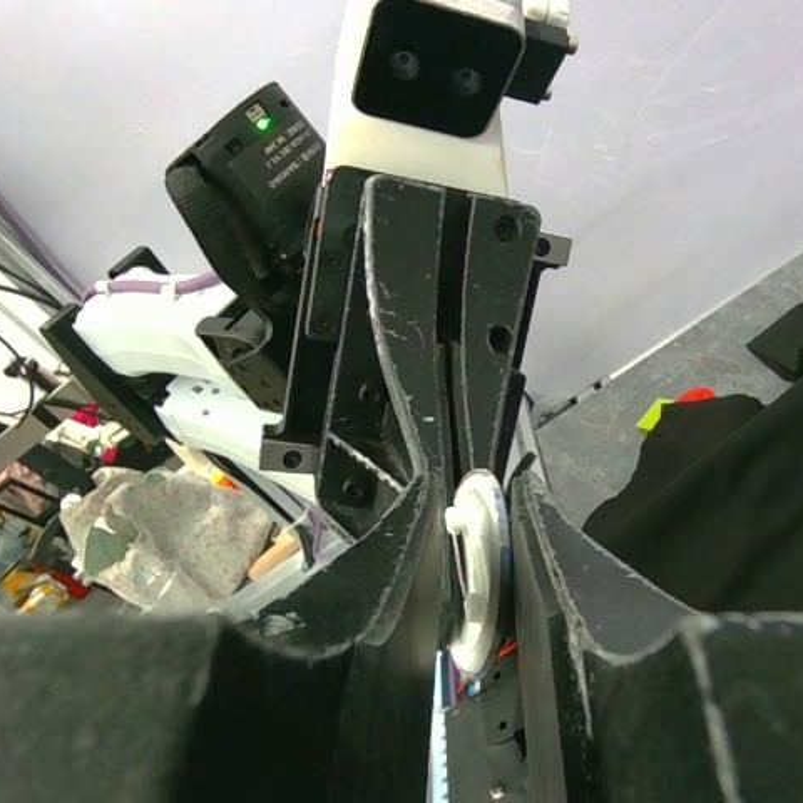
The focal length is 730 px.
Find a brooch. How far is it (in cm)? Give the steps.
Pixel: (475, 566)
Edge pixels: (475, 470), (480, 673)
Span in pixels = √((480 − 475)² + (673 − 470)²) = 203 px
True span ≈ 4.2 cm
Depth = focal length × true span ÷ span in pixels = 730 × 4.2 ÷ 203 = 15.1 cm
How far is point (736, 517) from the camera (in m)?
0.452
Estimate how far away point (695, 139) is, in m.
0.687
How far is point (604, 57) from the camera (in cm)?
64.8
